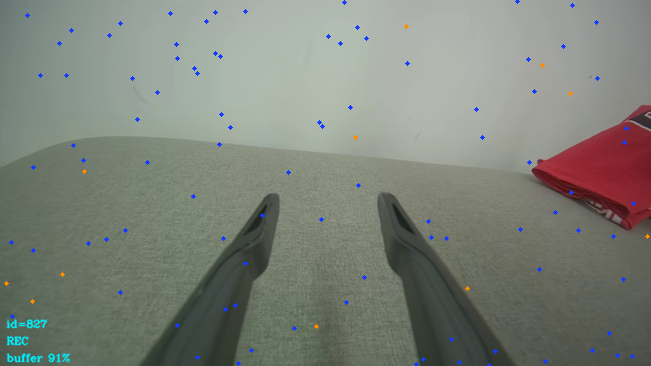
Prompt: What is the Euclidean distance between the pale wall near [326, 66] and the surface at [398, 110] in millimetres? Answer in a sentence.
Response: A string stretched from the pale wall near [326, 66] to the surface at [398, 110] would measure 172 millimeters.

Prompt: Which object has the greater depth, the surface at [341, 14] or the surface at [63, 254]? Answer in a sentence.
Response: From the camera's viewpoint, the farther of the surface at [341, 14] and the surface at [63, 254] is the surface at [341, 14].

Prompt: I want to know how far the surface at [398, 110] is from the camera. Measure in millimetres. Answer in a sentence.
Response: Measured from the camera, the surface at [398, 110] is 509 millimeters away.

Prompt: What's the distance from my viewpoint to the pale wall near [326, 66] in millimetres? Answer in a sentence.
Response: The range from the camera to the pale wall near [326, 66] is 456 millimeters.

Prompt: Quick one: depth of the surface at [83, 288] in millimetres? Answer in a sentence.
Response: The estimated depth of the surface at [83, 288] from the camera is 137 millimeters.

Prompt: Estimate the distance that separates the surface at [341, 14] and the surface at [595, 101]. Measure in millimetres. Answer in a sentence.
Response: Measured point to point, the surface at [341, 14] and the surface at [595, 101] are 629 millimeters apart.

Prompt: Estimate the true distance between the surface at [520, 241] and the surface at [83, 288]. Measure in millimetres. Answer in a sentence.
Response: The surface at [520, 241] and the surface at [83, 288] are 337 millimeters apart.

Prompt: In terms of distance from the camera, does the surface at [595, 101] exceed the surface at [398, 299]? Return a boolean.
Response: True

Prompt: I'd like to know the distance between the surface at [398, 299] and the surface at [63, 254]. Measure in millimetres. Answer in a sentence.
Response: Measured point to point, the surface at [398, 299] and the surface at [63, 254] are 222 millimeters apart.

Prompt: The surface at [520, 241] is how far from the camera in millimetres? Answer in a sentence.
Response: From the viewpoint of this photo, the surface at [520, 241] is 227 millimeters away.

